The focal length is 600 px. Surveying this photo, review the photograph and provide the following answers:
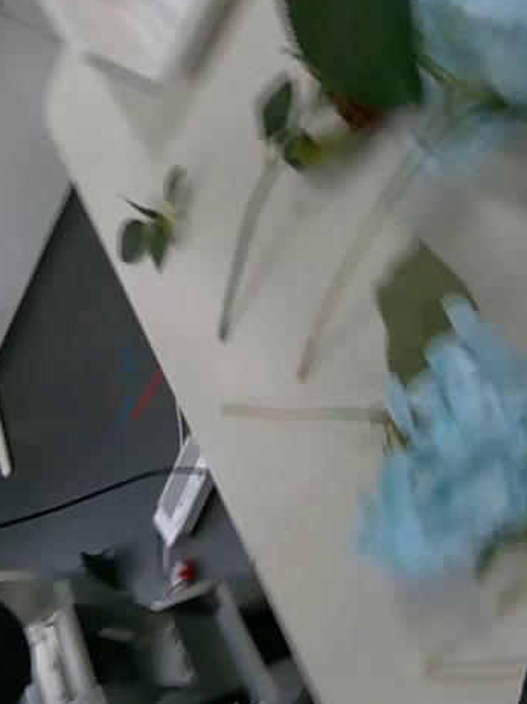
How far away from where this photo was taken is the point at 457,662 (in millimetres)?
365

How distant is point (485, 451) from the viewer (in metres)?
0.307

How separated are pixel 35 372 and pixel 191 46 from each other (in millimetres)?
2405

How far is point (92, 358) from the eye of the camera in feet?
7.871

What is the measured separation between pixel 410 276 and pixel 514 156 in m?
0.098

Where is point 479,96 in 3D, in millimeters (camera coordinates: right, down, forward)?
(121, -143, 348)

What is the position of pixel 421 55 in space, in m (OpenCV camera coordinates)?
(0.089, -0.168, 0.352)

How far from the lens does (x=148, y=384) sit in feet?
6.797

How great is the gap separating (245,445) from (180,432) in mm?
1400

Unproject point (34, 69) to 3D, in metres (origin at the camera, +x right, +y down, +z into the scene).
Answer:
(-0.874, -1.076, 2.294)

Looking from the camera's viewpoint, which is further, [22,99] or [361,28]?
[22,99]

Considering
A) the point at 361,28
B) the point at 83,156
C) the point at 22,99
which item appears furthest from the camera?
the point at 22,99

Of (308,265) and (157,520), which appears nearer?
(308,265)

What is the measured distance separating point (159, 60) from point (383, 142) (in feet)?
1.250

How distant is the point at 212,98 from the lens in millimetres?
650

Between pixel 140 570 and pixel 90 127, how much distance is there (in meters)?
1.514

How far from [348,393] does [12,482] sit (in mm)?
2792

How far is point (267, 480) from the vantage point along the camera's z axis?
511 mm

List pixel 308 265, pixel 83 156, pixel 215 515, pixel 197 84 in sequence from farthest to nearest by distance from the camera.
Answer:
pixel 215 515 → pixel 83 156 → pixel 197 84 → pixel 308 265

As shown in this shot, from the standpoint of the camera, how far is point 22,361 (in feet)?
9.669

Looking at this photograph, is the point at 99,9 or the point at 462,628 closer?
the point at 462,628

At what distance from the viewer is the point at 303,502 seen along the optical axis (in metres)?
0.478

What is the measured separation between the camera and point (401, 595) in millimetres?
401
